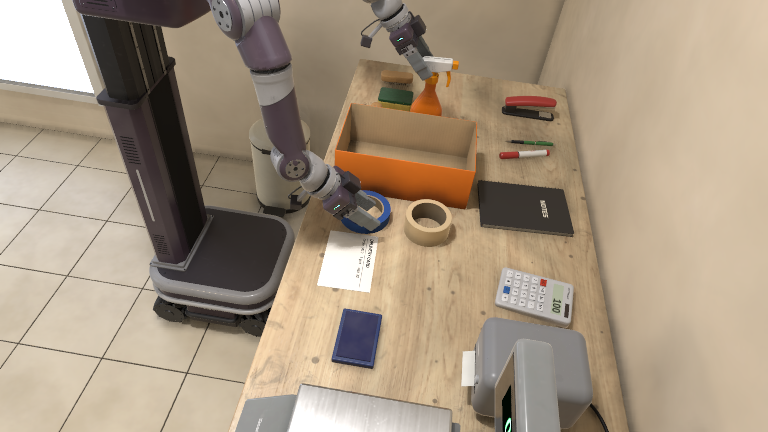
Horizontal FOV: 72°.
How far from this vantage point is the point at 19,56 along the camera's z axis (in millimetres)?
2337

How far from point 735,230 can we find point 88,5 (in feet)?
3.887

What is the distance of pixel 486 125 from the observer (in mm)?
1471

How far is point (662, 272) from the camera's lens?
34.02 inches

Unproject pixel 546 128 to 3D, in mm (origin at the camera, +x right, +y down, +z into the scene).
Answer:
(456, -246, 1485)

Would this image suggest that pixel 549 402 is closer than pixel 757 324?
Yes

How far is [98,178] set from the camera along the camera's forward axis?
2.420 m

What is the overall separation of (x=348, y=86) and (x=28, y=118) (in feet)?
5.405

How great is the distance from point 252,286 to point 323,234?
2.408 feet

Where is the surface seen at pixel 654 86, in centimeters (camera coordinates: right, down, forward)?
(51.6, -24.7, 100.8)

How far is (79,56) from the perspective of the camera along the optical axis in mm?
2292

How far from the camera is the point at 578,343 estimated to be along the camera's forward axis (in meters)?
0.843

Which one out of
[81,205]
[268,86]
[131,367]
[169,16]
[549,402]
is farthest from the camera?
[81,205]

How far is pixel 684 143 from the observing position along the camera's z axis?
86.0 centimetres

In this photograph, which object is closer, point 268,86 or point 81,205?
point 268,86

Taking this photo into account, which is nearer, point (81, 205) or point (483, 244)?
point (483, 244)

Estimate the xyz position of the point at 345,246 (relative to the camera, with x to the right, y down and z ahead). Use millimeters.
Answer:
(-81, 64, 1117)

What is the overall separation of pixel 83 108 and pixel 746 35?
263.1 cm

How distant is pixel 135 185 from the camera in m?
1.538

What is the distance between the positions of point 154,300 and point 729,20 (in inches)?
75.89

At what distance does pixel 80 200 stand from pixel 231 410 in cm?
124.0

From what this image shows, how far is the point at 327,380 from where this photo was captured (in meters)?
0.903

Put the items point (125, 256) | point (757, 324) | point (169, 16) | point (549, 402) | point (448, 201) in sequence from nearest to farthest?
point (549, 402), point (757, 324), point (169, 16), point (448, 201), point (125, 256)
